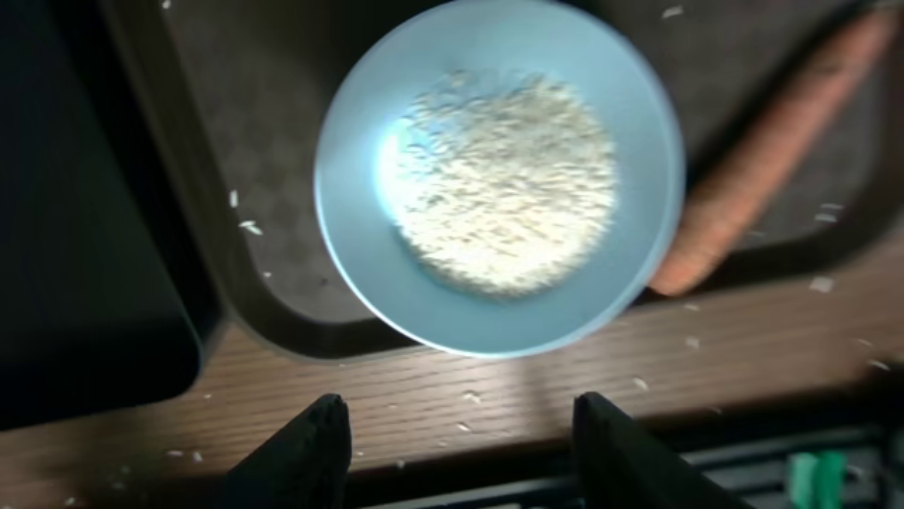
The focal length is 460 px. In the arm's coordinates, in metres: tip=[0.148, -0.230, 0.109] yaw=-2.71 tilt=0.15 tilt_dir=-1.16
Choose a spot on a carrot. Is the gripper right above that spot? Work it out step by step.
Carrot: pixel (726, 204)
Spot straight below the gripper: (452, 261)
Error right in the picture ≈ 0.104 m
Error up in the picture ≈ 0.028 m
Picture right, in the arm's axes = (cos(yaw), sin(yaw)) = (cos(-2.71), sin(-2.71)) = (-0.908, -0.418)
Picture up, in the arm's axes = (-sin(yaw), cos(yaw)) = (0.418, -0.908)
Move = error right · picture right + error up · picture up = 0.104 · (-0.908, -0.418) + 0.028 · (0.418, -0.908) = (-0.083, -0.069) m
New position = tip + move = (0.148, -0.230) + (-0.083, -0.069) = (0.065, -0.299) m
Length of the move = √((-0.083)² + (-0.069)²) = 0.108 m
Lined up (within 0.02 m)? 0.108 ≥ 0.02, so no
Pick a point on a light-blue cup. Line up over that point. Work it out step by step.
Light-blue cup: pixel (534, 36)
Spot straight below the gripper: (452, 261)
Error right in the picture ≈ 0.027 m
Error up in the picture ≈ 0.085 m
Picture right, in the arm's axes = (cos(yaw), sin(yaw)) = (cos(-2.71), sin(-2.71)) = (-0.908, -0.418)
Picture up, in the arm's axes = (-sin(yaw), cos(yaw)) = (0.418, -0.908)
Move = error right · picture right + error up · picture up = 0.027 · (-0.908, -0.418) + 0.085 · (0.418, -0.908) = (0.011, -0.088) m
New position = tip + move = (0.148, -0.230) + (0.011, -0.088) = (0.159, -0.318) m
Length of the move = √(0.011² + (-0.088)²) = 0.089 m
Already lined up (within 0.02 m)? 0.089 ≥ 0.02, so no
